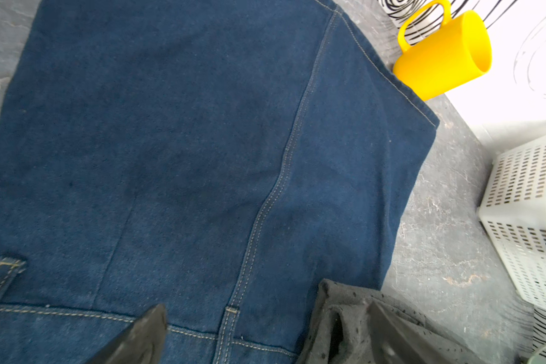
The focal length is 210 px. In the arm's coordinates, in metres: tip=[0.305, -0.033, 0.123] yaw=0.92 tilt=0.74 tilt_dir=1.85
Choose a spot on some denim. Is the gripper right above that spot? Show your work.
Denim: pixel (211, 143)
Spot straight below the gripper: (209, 263)
Offset right in the image ≈ 0.000 m
Offset up in the image ≈ 0.101 m
Image right, in the arm's axes = (cos(yaw), sin(yaw)) = (cos(0.92), sin(0.92)) = (0.606, 0.796)
Image up, in the arm's axes = (-sin(yaw), cos(yaw)) = (-0.796, 0.606)
Move = offset right · image right + offset up · image up = 0.000 · (0.606, 0.796) + 0.101 · (-0.796, 0.606) = (-0.080, 0.061) m
Target = tip + move = (0.305, -0.033) + (-0.080, 0.061) = (0.225, 0.028) m
Distance to move = √((-0.080)² + 0.061²) = 0.101 m
Lined up (within 0.02 m)? 0.101 ≥ 0.02, so no
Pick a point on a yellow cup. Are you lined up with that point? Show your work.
Yellow cup: pixel (451, 58)
Spot straight below the gripper: (209, 263)
Offset right in the image ≈ 0.289 m
Offset up in the image ≈ 0.226 m
Image right, in the arm's axes = (cos(yaw), sin(yaw)) = (cos(0.92), sin(0.92)) = (0.606, 0.796)
Image up, in the arm's axes = (-sin(yaw), cos(yaw)) = (-0.796, 0.606)
Move = offset right · image right + offset up · image up = 0.289 · (0.606, 0.796) + 0.226 · (-0.796, 0.606) = (-0.005, 0.367) m
Target = tip + move = (0.305, -0.033) + (-0.005, 0.367) = (0.300, 0.334) m
Distance to move = √((-0.005)² + 0.367²) = 0.367 m
Lined up (within 0.02 m)? 0.367 ≥ 0.02, so no
